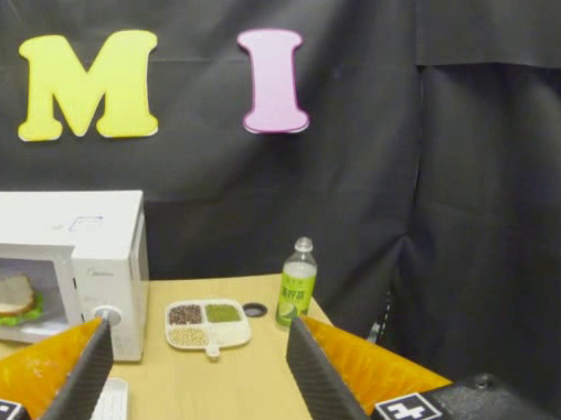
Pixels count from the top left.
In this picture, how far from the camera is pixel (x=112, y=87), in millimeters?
The camera is 728 mm from pixel (x=112, y=87).

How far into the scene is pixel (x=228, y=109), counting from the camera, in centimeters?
Maybe 81.7 cm.

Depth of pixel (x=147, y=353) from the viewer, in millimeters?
It's about 537 mm away.

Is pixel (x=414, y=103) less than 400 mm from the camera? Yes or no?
No.

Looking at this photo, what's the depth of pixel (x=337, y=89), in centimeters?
The depth is 87.3 cm.

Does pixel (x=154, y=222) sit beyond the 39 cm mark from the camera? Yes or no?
Yes.

